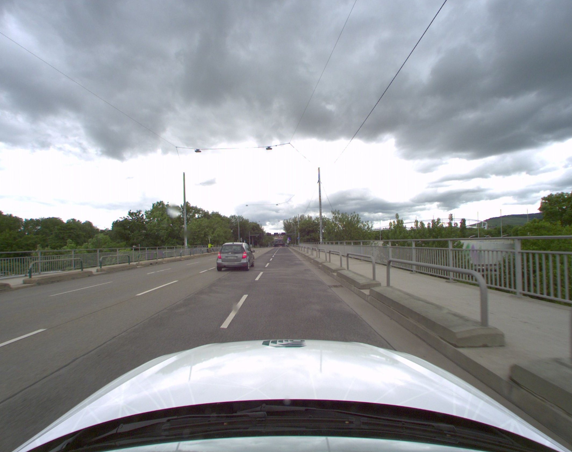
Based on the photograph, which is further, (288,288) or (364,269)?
(364,269)

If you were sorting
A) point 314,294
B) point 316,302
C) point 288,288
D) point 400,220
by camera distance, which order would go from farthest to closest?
point 400,220 > point 288,288 > point 314,294 > point 316,302

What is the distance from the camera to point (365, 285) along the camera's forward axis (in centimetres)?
743

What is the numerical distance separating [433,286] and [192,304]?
6.42 metres

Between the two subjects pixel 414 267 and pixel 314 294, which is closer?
pixel 314 294

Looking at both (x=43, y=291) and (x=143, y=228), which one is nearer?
(x=43, y=291)

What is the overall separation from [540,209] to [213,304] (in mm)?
63983

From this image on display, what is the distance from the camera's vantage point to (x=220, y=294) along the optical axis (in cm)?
748

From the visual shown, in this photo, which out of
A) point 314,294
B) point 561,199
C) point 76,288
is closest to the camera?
point 314,294

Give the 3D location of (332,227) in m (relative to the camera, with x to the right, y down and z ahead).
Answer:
(6.40, 0.20, 35.77)

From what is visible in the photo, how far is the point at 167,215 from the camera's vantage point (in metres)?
67.5

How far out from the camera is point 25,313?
561 cm

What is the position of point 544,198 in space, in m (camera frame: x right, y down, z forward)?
(44.00, -4.56, 45.84)

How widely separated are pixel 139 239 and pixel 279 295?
63.5 meters

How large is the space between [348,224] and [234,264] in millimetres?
26718

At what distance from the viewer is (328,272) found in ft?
40.1

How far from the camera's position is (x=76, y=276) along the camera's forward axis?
1284cm

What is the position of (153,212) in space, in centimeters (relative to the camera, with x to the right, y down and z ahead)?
(-3540, -354, 6938)

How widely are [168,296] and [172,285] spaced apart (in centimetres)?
184

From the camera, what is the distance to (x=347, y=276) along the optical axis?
8.90 meters

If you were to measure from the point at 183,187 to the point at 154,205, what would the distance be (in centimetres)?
3618

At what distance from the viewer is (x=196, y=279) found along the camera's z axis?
34.5 feet

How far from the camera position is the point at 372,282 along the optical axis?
290 inches
